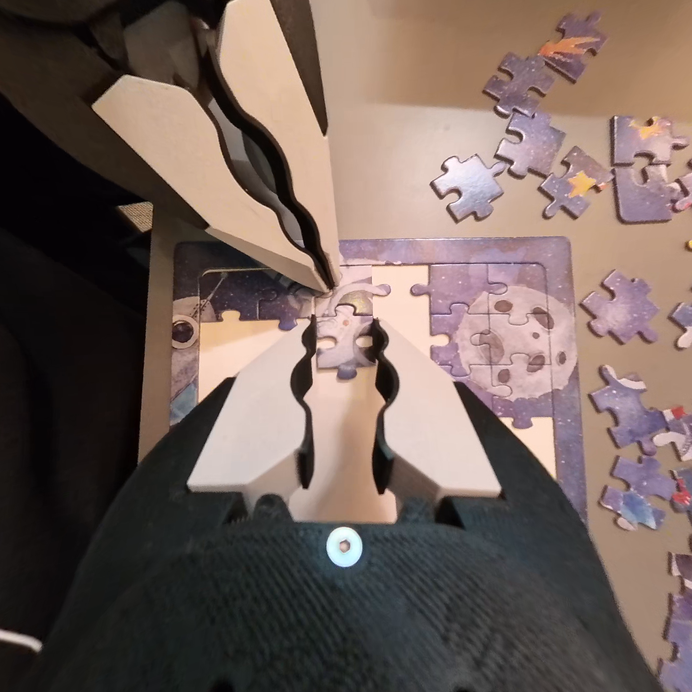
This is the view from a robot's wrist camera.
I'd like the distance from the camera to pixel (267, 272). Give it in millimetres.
Roughly 159 millimetres.
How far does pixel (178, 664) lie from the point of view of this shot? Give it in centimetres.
Roughly 3.8 centimetres.
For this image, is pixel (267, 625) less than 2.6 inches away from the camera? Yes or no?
Yes.
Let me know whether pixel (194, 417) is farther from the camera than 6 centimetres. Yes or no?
Yes.
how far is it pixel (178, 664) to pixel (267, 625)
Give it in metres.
Roughly 0.011 metres.
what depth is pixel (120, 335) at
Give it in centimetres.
Roughly 16.7 centimetres.
